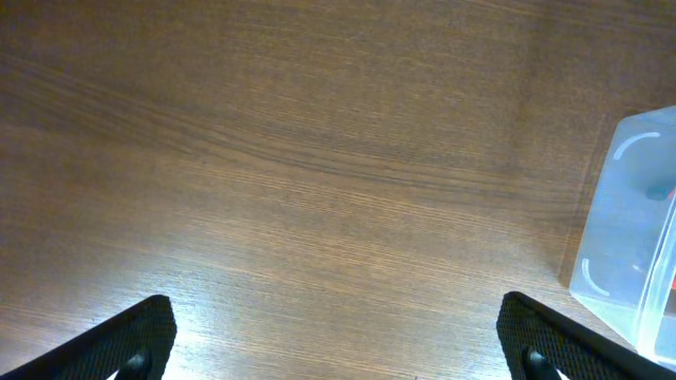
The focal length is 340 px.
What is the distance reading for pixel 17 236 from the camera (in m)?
0.34

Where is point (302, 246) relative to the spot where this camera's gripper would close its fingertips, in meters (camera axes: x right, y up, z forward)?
(-0.033, -0.018, 0.225)

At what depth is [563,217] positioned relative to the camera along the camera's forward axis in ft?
0.98

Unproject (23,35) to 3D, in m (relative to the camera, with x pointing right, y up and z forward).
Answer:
(-0.298, 0.147, 0.322)

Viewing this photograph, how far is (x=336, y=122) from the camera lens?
0.31 metres

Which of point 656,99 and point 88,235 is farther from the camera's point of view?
point 88,235

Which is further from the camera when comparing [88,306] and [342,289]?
[88,306]

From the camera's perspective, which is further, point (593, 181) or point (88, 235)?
point (88, 235)

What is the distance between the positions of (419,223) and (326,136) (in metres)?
0.11

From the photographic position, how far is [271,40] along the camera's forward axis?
306 mm

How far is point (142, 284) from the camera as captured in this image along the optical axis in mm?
335

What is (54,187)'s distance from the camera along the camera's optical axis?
33.3 cm

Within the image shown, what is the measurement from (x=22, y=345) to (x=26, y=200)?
152mm

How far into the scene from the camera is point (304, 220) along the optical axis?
1.042 ft

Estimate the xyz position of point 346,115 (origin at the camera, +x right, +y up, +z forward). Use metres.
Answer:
(0.007, 0.067, 0.306)

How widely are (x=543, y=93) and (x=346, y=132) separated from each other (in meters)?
0.17

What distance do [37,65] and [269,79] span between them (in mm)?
226

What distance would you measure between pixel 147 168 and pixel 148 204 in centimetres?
3.4

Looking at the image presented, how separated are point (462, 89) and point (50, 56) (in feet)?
1.26

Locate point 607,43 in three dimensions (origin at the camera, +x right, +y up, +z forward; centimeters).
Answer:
(22.6, 12.4, 28.6)

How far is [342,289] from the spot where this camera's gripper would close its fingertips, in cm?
23.3

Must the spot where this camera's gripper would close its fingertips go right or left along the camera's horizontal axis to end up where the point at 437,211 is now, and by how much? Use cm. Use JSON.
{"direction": "right", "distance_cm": 9.0}

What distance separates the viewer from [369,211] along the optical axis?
312 mm

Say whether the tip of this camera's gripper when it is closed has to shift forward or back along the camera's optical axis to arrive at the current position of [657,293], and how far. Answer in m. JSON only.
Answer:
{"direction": "forward", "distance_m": 0.109}

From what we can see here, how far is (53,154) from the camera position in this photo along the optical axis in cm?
33.0
